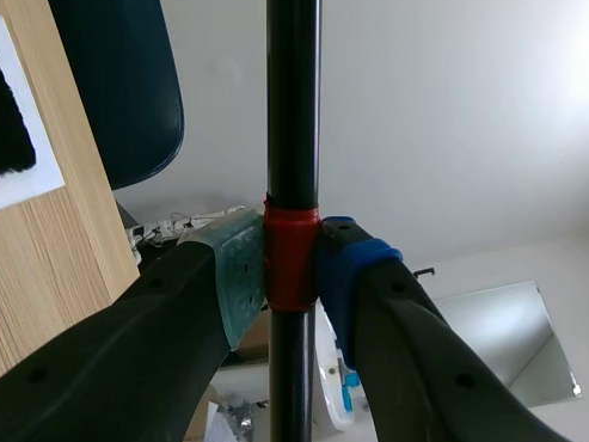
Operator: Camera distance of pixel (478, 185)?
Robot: Its depth is about 6 ft.
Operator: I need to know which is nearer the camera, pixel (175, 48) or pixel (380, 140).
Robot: The closer one is pixel (175, 48).
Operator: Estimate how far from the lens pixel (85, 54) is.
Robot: It's 2 ft away.
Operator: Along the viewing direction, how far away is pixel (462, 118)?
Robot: Its depth is about 5 ft.
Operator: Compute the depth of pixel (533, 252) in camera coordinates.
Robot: That's 7 ft.
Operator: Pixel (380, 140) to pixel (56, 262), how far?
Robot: I get 4 ft.
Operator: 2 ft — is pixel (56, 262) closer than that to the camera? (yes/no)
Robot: yes
